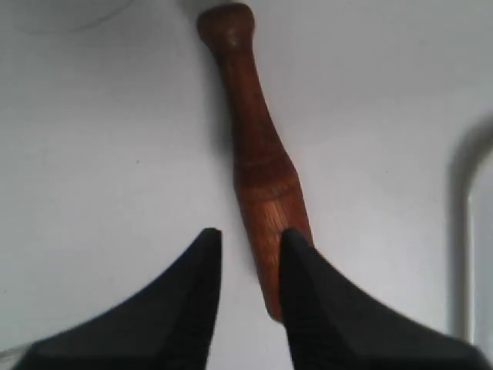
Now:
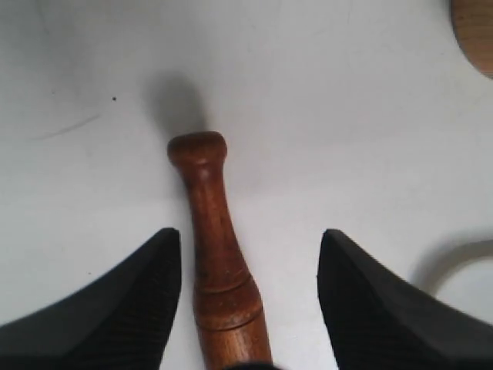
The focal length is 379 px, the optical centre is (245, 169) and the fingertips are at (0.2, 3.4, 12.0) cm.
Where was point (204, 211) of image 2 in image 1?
[237, 87]
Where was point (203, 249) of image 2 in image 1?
[239, 125]
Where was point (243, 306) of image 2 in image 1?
[281, 178]
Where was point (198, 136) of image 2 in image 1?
[224, 6]
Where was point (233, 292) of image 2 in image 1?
[270, 165]
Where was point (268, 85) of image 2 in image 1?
out of view
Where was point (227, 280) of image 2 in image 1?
[263, 153]
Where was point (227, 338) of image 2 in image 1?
[267, 209]
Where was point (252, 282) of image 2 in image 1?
[288, 158]
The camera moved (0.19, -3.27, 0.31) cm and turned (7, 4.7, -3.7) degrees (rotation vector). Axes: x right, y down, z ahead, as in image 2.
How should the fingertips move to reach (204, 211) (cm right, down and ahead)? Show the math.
Same point in image 1: (237, 87)
Lens distortion: small
Without the rotation = (237, 87) rotated by (-7, -4.7, 3.7) degrees = (210, 133)
Parallax in y = 133 − 211 = -78 px
Pixels from centre = 133 − 169 = -36 px
Depth = (focal length × move down − pixels from centre × move ahead) / parallax = (379 × (-3.27) − (-36) × 0.31) / (-78) = (-1239.33 − (-11.16)) / (-78) = -1228.17 / (-78) = 15.7 cm
Right of the camera = (x − centre x) × depth / focal length = (204 − 245) × 15.7 / 379 = -1.7 cm
Down from the camera = (y − centre y) × depth / focal length = (211 − 169) × 15.7 / 379 = 1.7 cm
Offset = (right, down, depth) − fingertips = (-1.7, 1.7, 15.7) − (0.2, 3.4, 12.0) = (-1.9, -1.7, 3.7) cm
Would closing now pinch that exact spot? no
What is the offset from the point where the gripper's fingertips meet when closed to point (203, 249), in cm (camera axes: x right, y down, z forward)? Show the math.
Same point in image 1: (239, 125)
Lens distortion: small
Without the rotation = (239, 125) rotated by (-7, -4.7, 3.7) degrees = (209, 170)
Parallax in y = 170 − 249 = -79 px
Pixels from centre = 170 − 169 = 1 px
Depth = (focal length × move down − pixels from centre × move ahead) / parallax = (379 × (-3.27) − 1 × 0.31) / (-79) = (-1239.33 − 0.31) / (-79) = -1239.64 / (-79) = 15.7 cm
Right of the camera = (x − centre x) × depth / focal length = (203 − 245) × 15.7 / 379 = -1.7 cm
Down from the camera = (y − centre y) × depth / focal length = (249 − 169) × 15.7 / 379 = 3.3 cm
Offset = (right, down, depth) − fingertips = (-1.7, 3.3, 15.7) − (0.2, 3.4, 12.0) = (-1.9, -0.1, 3.7) cm
Would closing now pinch that exact spot? no
